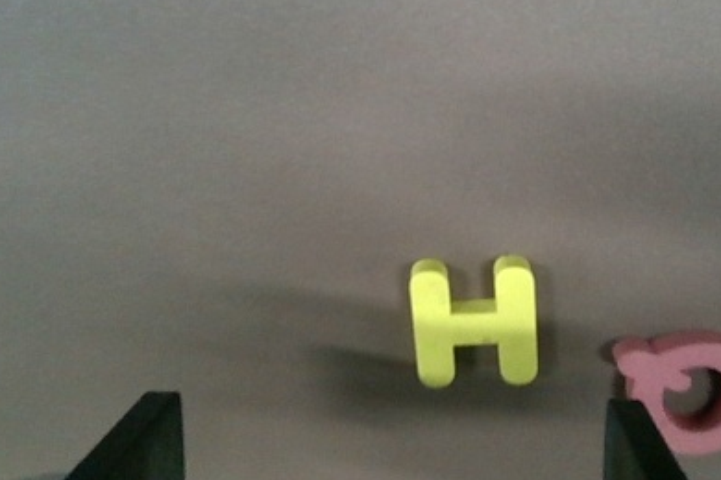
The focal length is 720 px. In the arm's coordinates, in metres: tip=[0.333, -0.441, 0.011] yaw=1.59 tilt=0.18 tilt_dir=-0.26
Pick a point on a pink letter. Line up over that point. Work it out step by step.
Pink letter: pixel (653, 366)
Spot straight below the gripper: (404, 378)
Offset right in the image ~ 0.061 m
Offset up in the image ~ 0.008 m
Image right, in the arm's axes = (cos(yaw), sin(yaw)) = (cos(1.59), sin(1.59)) = (-0.019, 1.000)
Image up, in the arm's axes = (-sin(yaw), cos(yaw)) = (-1.000, -0.019)
Move = offset right * image right + offset up * image up = 0.061 * (-0.019, 1.000) + 0.008 * (-1.000, -0.019) = (-0.009, 0.061) m
Goal = tip + move = (0.333, -0.441) + (-0.009, 0.061) = (0.324, -0.380) m
Distance to move = sqrt((-0.009)**2 + 0.061**2) = 0.062 m
Already lined up (within 0.02 m)? 0.062 >= 0.02, so no
